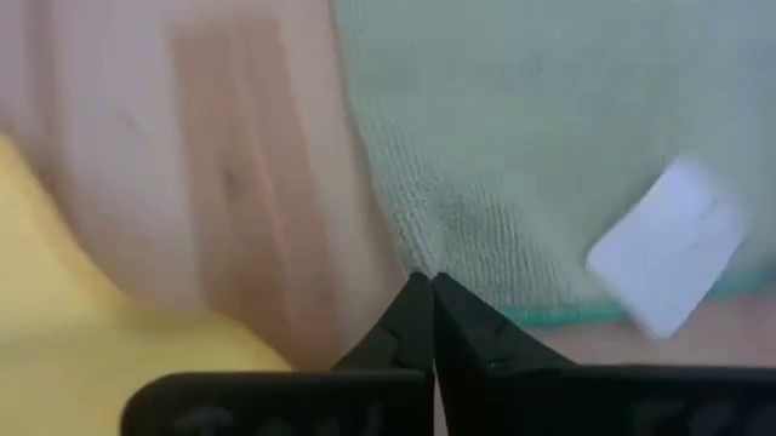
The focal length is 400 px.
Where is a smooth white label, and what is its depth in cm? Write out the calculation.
Pixel: (668, 246)
Edges: (630, 208), (712, 285)
Apparent span = √((712 − 630)² + (285 − 208)²) = 112 px
Real span ≈ 3.6 cm
Distance from the camera = focal length × real span / apparent span = 400 × 3.6 / 112 = 12.9 cm
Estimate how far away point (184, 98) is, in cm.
12.6
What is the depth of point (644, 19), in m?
0.145
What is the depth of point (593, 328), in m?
0.123
